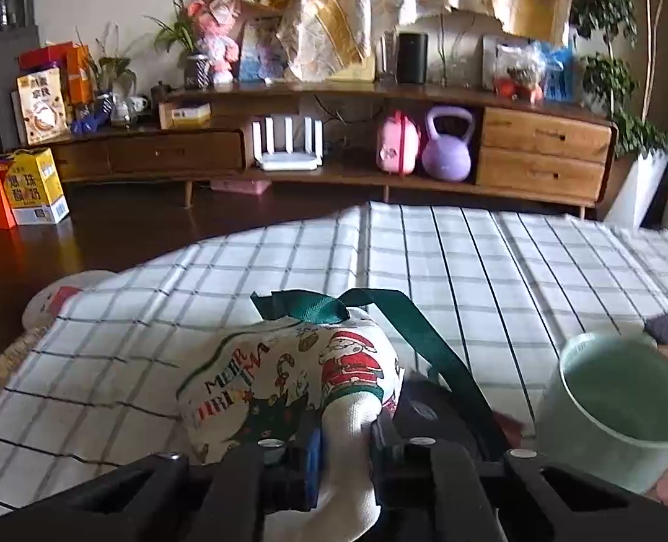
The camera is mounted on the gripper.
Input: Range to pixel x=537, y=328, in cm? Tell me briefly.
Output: The camera sees pixel x=537, y=328 at a depth of 36.8 cm.
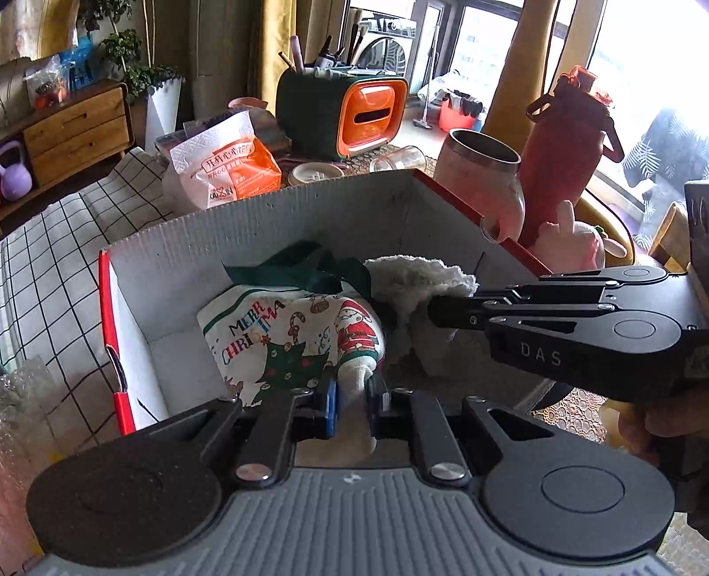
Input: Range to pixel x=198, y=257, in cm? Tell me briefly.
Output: The camera sees pixel x=198, y=257 at a depth of 22.5 cm.
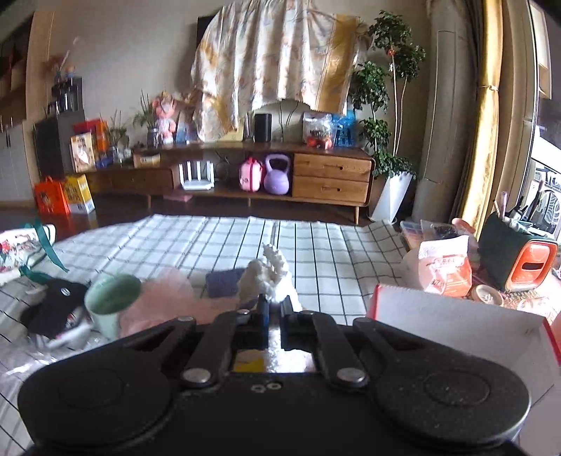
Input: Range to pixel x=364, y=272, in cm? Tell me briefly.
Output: The camera sees pixel x=364, y=272 at a depth of 46.2 cm.
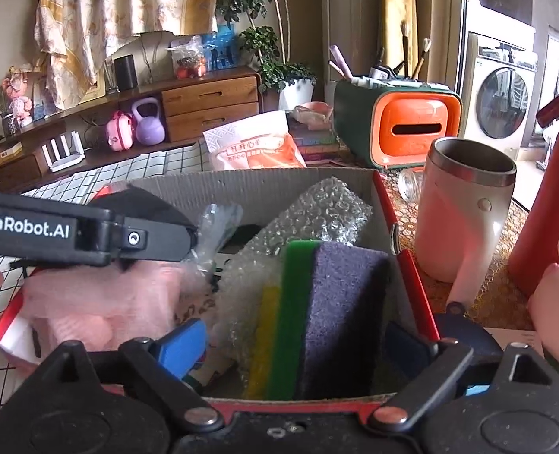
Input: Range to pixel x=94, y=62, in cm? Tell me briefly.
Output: The camera sees pixel x=94, y=62 at a depth of 142.0 cm.
